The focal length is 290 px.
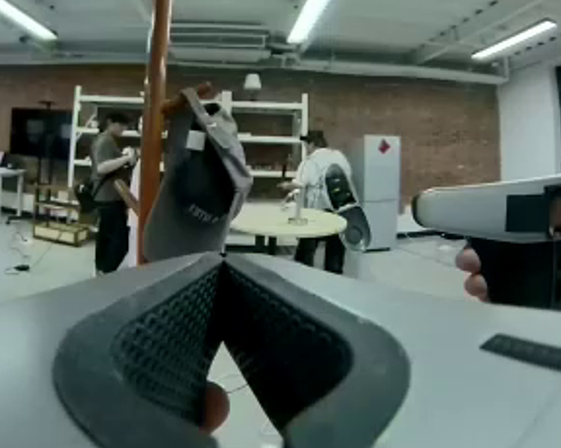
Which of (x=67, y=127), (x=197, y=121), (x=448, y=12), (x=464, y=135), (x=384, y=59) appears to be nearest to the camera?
(x=197, y=121)

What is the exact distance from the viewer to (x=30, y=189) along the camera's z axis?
3.49 m

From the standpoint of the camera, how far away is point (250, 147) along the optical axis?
3721 mm

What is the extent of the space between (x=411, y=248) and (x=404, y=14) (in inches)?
117.00

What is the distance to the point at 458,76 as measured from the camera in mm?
4182

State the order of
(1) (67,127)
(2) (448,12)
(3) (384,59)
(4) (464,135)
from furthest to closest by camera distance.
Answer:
1. (4) (464,135)
2. (3) (384,59)
3. (1) (67,127)
4. (2) (448,12)

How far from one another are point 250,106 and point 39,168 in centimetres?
317.2

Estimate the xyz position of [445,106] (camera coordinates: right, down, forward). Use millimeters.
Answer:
(2794, -1721, 4447)

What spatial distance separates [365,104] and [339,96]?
0.42 m

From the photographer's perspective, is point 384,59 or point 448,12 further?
point 384,59

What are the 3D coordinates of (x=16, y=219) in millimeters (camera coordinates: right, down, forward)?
(-3745, 246, 3375)

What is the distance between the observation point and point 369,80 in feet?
13.39

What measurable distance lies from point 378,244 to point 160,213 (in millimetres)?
3892

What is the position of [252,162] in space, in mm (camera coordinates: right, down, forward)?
(-353, -775, 3770)

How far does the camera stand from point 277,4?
2.57m

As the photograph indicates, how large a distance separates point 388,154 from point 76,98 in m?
4.14

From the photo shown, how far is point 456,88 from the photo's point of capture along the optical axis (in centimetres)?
444.1

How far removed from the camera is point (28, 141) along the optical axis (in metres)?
3.17

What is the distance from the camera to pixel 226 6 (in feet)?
8.33

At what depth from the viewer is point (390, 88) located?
418.1 centimetres

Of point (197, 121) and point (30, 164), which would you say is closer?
point (197, 121)

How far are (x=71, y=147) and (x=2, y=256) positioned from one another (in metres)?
1.75
